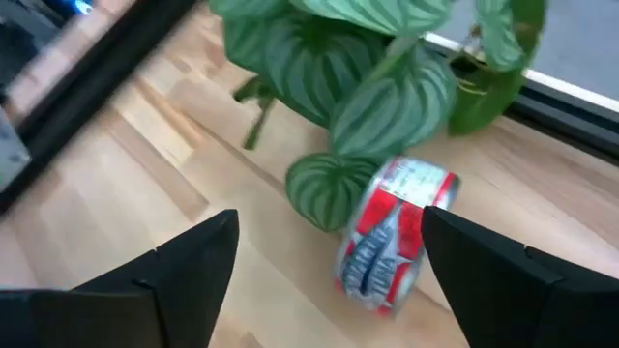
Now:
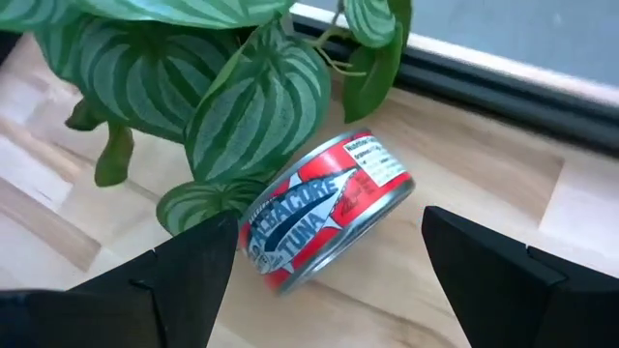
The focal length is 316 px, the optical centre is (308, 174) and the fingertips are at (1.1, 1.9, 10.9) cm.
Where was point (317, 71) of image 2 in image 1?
[446, 81]
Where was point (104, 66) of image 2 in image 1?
[281, 51]
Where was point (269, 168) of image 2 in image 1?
[389, 155]
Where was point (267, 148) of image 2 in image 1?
[393, 138]
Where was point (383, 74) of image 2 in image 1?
[500, 96]
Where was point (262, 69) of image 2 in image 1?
[401, 73]
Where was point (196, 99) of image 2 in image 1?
[339, 89]
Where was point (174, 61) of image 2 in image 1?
[330, 56]
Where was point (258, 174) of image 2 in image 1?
[379, 158]
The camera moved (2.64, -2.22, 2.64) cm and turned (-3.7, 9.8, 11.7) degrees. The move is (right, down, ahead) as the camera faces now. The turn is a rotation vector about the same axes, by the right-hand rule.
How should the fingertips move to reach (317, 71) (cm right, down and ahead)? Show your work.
In image 1: (446, 81)
Lens distortion: small
With the camera's turn undone = (446, 81) rotated by (3.7, -9.8, -11.7) degrees = (366, 44)
Shift in x = 366 - 317 = 49 px
Pixels from centre = 366 - 308 = 58 px
Depth = (focal length × move right - pixels from centre × move ahead) / shift = (316 × 2.64 - 58 × 2.64) / 49 = (834.24 - 153.12) / 49 = 681.12 / 49 = 13.9 cm
Right of the camera = (x - centre x) × depth / focal length = (317 - 308) × 13.9 / 316 = 0.4 cm
Down from the camera = (y - centre y) × depth / focal length = (71 - 174) × 13.9 / 316 = -4.5 cm
Offset = (right, down, depth) - fingertips = (0.4, -4.5, 13.9) - (1.1, 1.9, 10.9) = (-0.7, -6.4, 3.0) cm
Between the fingers? no
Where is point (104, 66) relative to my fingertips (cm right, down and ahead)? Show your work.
In image 1: (281, 51)
Lens distortion: small
With the camera's turn undone = (281, 51) rotated by (3.7, -9.8, -11.7) degrees = (195, 36)
Shift in x = 195 - 104 = 91 px
Pixels from centre = 195 - 308 = -113 px
Depth = (focal length × move right - pixels from centre × move ahead) / shift = (316 × 2.64 - (-113) × 2.64) / 91 = (834.24 - (-298.32)) / 91 = 1132.56 / 91 = 12.4 cm
Right of the camera = (x - centre x) × depth / focal length = (104 - 308) × 12.4 / 316 = -8.0 cm
Down from the camera = (y - centre y) × depth / focal length = (66 - 174) × 12.4 / 316 = -4.2 cm
Offset = (right, down, depth) - fingertips = (-8.0, -4.2, 12.4) - (1.1, 1.9, 10.9) = (-9.1, -6.1, 1.5) cm
Between the fingers? no
